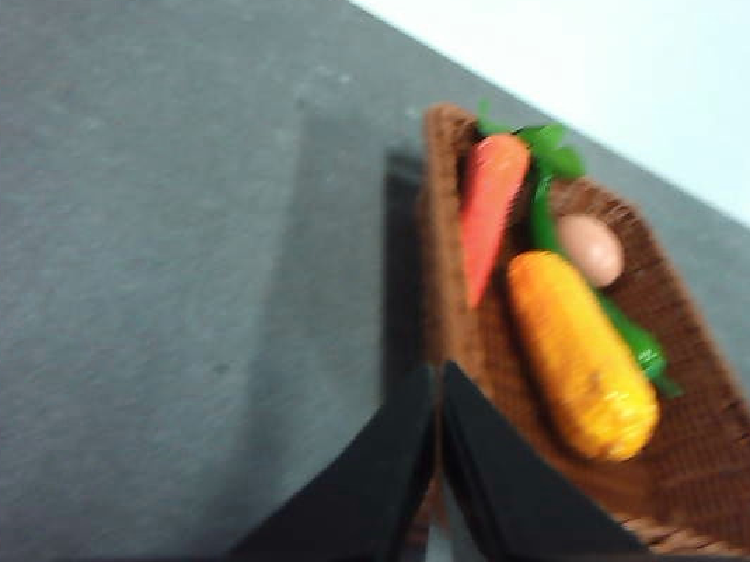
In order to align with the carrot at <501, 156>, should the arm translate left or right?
Right, no doubt.
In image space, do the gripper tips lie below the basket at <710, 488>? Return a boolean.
False.
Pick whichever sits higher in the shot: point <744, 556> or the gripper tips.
The gripper tips are higher in the shot.
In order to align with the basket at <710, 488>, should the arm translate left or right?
Right, no doubt.
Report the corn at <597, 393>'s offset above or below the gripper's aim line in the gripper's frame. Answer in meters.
It's 0.105 m down in the gripper's frame.
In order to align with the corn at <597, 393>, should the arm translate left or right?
Right, no doubt.
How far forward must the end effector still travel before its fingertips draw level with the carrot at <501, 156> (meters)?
The carrot at <501, 156> is 0.290 m ahead.
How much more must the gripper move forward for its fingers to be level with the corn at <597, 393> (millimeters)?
145 mm or so.
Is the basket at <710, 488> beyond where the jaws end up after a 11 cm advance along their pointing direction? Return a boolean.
True
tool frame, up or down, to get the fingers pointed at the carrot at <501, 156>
Go down.
